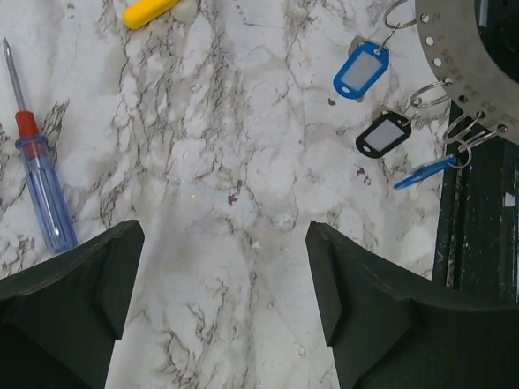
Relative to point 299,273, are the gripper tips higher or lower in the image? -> The gripper tips are higher in the image.
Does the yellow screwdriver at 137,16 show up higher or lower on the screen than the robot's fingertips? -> The yellow screwdriver at 137,16 is higher in the picture.
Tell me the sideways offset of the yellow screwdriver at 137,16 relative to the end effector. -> Estimate: 90mm to the left.
